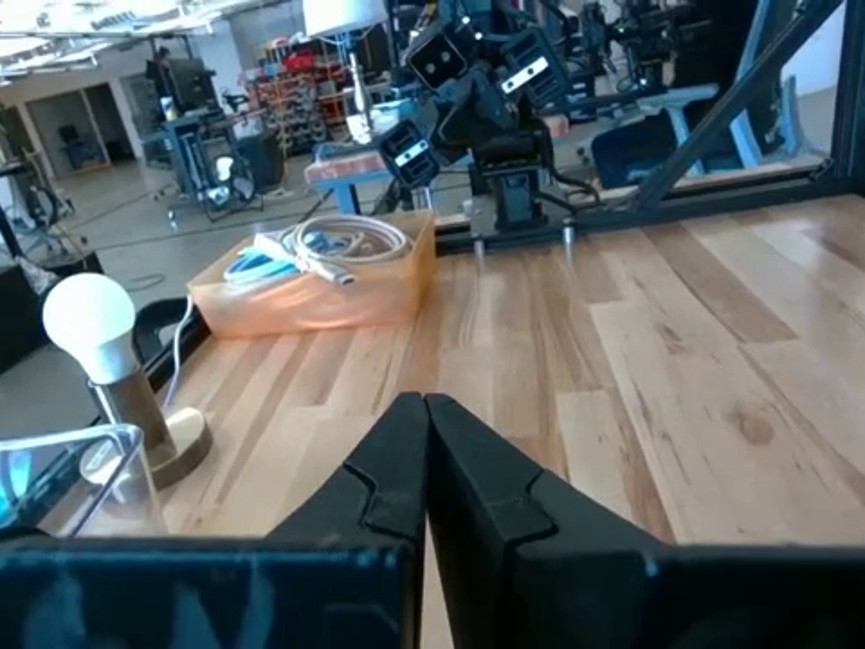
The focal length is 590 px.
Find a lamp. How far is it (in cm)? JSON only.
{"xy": [89, 307], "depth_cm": 40.0}
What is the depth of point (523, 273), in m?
0.63
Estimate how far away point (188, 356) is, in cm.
62.9
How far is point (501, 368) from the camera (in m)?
0.47
